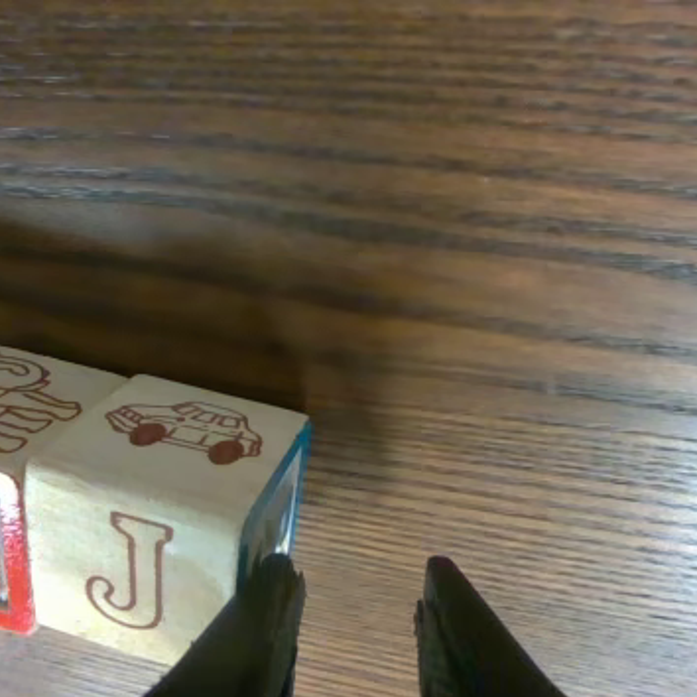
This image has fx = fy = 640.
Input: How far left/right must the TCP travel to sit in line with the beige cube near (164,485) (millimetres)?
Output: 24 to the left
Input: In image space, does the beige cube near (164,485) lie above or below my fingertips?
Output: above
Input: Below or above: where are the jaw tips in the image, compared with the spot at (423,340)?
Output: below
